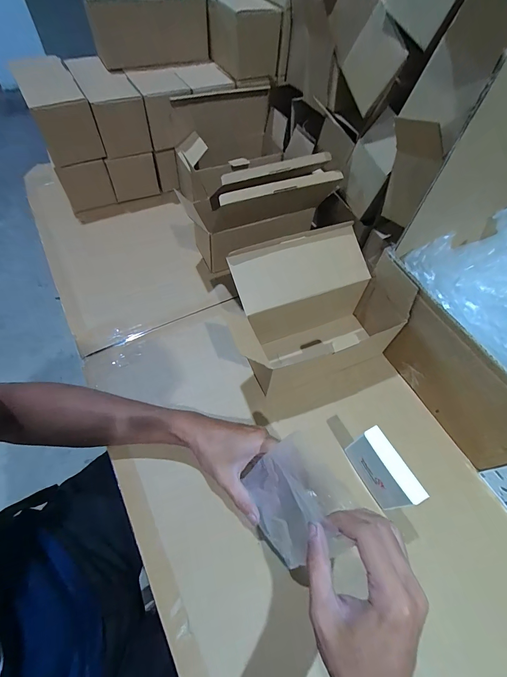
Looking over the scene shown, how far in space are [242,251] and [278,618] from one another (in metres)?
0.449

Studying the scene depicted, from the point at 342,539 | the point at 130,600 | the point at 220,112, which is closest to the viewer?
the point at 342,539

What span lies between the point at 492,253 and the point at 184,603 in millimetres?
579

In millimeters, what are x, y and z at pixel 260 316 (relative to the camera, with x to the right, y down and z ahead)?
(9, -32, 436)

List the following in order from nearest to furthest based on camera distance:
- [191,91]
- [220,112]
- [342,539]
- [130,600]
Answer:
1. [342,539]
2. [130,600]
3. [191,91]
4. [220,112]

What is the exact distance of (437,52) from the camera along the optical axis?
0.349 metres

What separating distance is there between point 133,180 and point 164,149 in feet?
0.306

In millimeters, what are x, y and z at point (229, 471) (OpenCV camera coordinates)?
(-27, 151, 346)

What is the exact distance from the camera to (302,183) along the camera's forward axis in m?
0.469

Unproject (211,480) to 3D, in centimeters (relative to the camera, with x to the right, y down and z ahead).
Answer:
(-5.5, 18.4, 39.4)

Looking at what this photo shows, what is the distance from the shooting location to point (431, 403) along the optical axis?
465 mm

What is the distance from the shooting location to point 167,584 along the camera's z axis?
1.109ft

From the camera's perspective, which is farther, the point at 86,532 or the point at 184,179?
the point at 184,179

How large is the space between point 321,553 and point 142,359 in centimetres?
36.2

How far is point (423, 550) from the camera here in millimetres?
375

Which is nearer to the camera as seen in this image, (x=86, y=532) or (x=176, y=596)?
(x=176, y=596)

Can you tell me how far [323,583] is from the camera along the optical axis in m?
0.239

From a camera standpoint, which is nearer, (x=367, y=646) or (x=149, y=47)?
(x=367, y=646)

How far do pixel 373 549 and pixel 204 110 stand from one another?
75.1 centimetres

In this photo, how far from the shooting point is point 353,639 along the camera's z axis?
0.693 ft

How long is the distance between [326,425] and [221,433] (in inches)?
6.88

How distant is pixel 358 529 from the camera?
0.245 m

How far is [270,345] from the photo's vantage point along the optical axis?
0.522m
